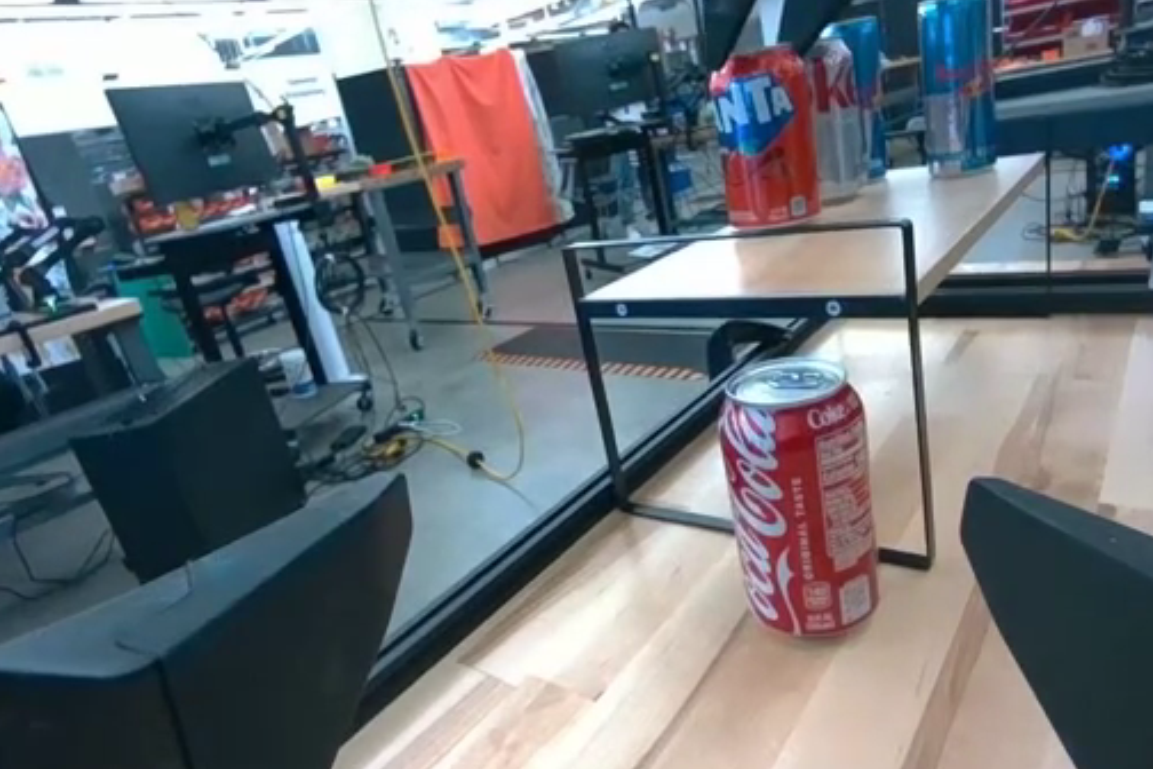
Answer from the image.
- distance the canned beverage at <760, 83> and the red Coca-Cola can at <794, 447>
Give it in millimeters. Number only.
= 283
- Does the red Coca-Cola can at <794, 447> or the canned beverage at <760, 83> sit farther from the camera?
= canned beverage
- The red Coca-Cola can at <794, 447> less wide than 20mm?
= no
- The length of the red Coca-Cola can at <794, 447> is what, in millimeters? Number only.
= 126
